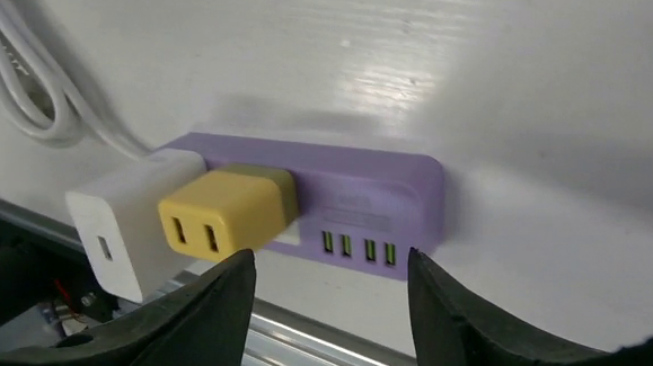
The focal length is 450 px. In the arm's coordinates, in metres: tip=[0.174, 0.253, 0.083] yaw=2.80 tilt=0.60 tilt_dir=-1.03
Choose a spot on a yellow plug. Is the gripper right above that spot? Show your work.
Yellow plug: at (235, 208)
Where the gripper would land: (384, 203)
Offset right in the picture ≈ -0.045 m
Offset up in the picture ≈ 0.005 m
Picture right, in the arm's axes = (cos(yaw), sin(yaw)) = (cos(2.80), sin(2.80)) = (-0.942, 0.335)
Picture up, in the arm's axes = (-sin(yaw), cos(yaw)) = (-0.335, -0.942)
Move = offset right × picture right + offset up × picture up = -0.045 × (-0.942, 0.335) + 0.005 × (-0.335, -0.942) = (0.041, -0.020) m
Goal = tip + move = (0.174, 0.253) + (0.041, -0.020) = (0.215, 0.233) m
Distance to move = √(0.041² + (-0.020)²) = 0.046 m
Lined up (within 0.02 m)? 0.046 ≥ 0.02, so no
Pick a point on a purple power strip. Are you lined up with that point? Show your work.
Purple power strip: at (360, 194)
Where the gripper would land: (384, 203)
Offset right in the picture ≈ -0.011 m
Offset up in the picture ≈ 0.001 m
Picture right, in the arm's axes = (cos(yaw), sin(yaw)) = (cos(2.80), sin(2.80)) = (-0.942, 0.335)
Picture up, in the arm's axes = (-sin(yaw), cos(yaw)) = (-0.335, -0.942)
Move = offset right × picture right + offset up × picture up = -0.011 × (-0.942, 0.335) + 0.001 × (-0.335, -0.942) = (0.010, -0.005) m
Goal = tip + move = (0.174, 0.253) + (0.010, -0.005) = (0.184, 0.248) m
Distance to move = √(0.010² + (-0.005)²) = 0.011 m
Lined up (within 0.02 m)? 0.011 < 0.02, so yes
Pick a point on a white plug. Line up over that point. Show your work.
White plug: at (114, 208)
Where the gripper would land: (384, 203)
Offset right in the picture ≈ -0.094 m
Offset up in the picture ≈ 0.001 m
Picture right, in the arm's axes = (cos(yaw), sin(yaw)) = (cos(2.80), sin(2.80)) = (-0.942, 0.335)
Picture up, in the arm's axes = (-sin(yaw), cos(yaw)) = (-0.335, -0.942)
Move = offset right × picture right + offset up × picture up = -0.094 × (-0.942, 0.335) + 0.001 × (-0.335, -0.942) = (0.088, -0.032) m
Goal = tip + move = (0.174, 0.253) + (0.088, -0.032) = (0.262, 0.221) m
Distance to move = √(0.088² + (-0.032)²) = 0.094 m
Lined up before moving (within 0.02 m)? 0.094 ≥ 0.02, so no
